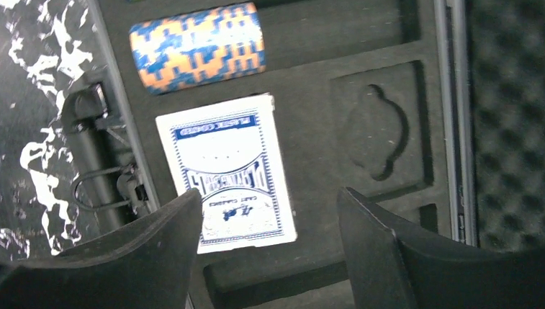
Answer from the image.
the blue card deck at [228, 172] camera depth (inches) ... 7.5
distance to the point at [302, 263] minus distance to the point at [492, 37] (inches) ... 1.7
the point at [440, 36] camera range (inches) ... 7.8
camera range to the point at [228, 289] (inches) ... 9.4
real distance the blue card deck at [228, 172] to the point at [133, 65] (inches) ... 3.2
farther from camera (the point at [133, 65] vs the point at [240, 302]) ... point at [240, 302]
